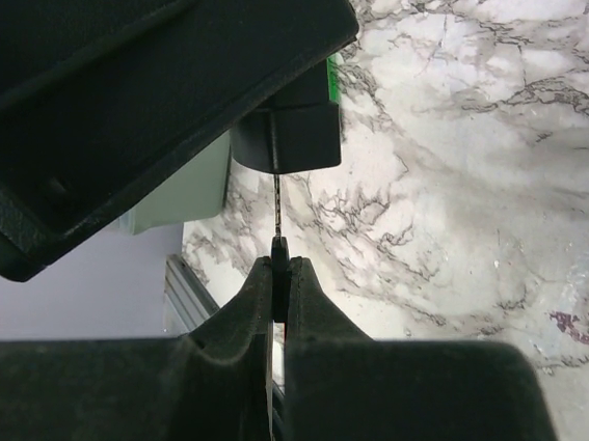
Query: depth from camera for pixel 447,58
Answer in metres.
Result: about 0.228 metres
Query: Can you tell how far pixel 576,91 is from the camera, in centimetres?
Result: about 17.4 centimetres
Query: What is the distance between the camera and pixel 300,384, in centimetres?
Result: about 3.2 centimetres
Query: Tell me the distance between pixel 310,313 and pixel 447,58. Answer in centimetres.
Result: about 19.6 centimetres
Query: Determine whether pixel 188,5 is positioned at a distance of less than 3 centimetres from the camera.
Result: no
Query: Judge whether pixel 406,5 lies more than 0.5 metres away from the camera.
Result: no
